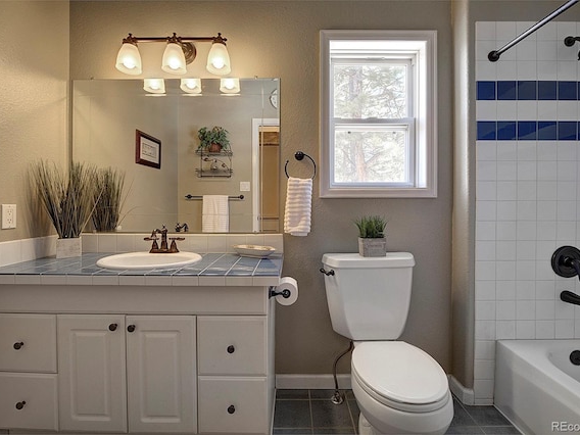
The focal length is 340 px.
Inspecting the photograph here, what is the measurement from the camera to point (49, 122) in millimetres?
1831

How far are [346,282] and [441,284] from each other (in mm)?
661

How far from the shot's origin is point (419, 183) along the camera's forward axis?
2.03 m

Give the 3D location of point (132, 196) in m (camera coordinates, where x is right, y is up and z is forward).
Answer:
(-0.93, 0.12, 2.00)

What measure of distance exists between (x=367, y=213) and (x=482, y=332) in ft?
2.90

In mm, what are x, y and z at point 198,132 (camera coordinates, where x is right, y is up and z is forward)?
(-530, 494, 1966)

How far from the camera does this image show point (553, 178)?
5.95 feet

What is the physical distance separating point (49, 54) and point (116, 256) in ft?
3.76

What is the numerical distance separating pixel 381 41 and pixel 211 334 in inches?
71.2

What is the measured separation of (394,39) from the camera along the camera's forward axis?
1938 mm

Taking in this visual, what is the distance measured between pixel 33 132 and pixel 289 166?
1319mm

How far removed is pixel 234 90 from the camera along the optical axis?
1.96 metres

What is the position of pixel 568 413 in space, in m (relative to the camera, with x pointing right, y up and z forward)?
(1.09, -0.77, 1.33)

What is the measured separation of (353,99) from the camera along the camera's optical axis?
2.11 m

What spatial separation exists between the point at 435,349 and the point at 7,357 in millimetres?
2145

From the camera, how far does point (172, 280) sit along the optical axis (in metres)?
1.36

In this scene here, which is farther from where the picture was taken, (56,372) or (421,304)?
(421,304)

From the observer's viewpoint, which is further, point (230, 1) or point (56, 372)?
point (230, 1)

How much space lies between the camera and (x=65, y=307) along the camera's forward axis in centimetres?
141

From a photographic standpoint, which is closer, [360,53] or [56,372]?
[56,372]

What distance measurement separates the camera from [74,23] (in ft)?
6.46
